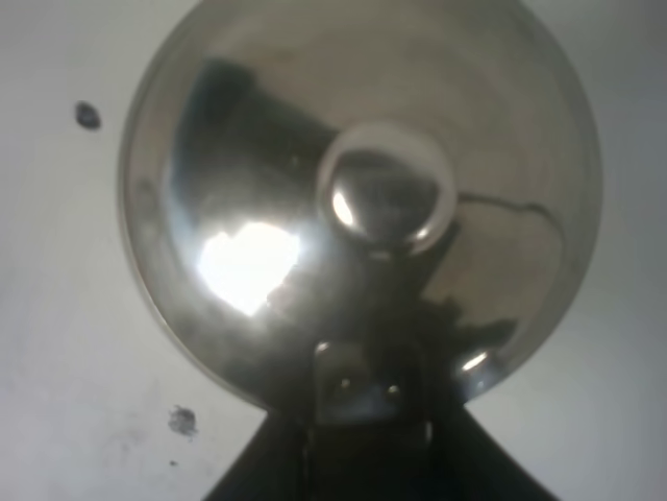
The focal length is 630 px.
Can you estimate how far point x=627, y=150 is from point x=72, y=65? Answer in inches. Roughly 8.1 in.
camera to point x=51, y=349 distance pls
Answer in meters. 0.224 m.
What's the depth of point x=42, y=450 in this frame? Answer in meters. Close to 0.223 m.
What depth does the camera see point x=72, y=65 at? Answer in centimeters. About 22.5 cm from the camera.
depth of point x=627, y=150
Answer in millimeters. That's 244 mm.
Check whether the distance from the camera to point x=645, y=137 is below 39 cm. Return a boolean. true
